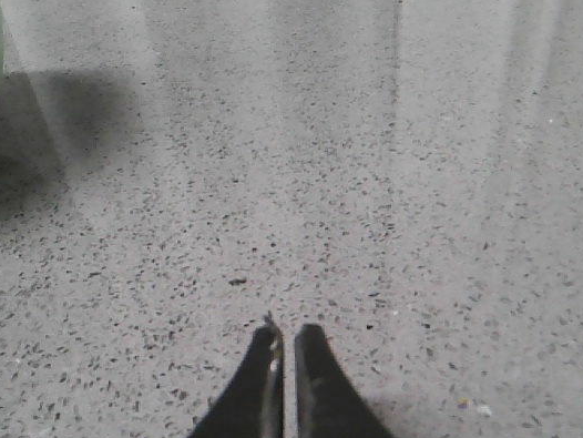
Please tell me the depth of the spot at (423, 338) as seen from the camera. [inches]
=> Estimated at 6.5 in.
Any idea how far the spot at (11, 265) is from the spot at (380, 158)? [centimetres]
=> They're about 16.0 cm apart.
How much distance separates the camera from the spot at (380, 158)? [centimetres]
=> 24.9 cm, roughly.
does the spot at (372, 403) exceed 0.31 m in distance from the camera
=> No.
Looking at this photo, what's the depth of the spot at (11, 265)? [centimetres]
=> The depth is 20.8 cm.
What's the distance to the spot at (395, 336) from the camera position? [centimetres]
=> About 16.6 cm from the camera.
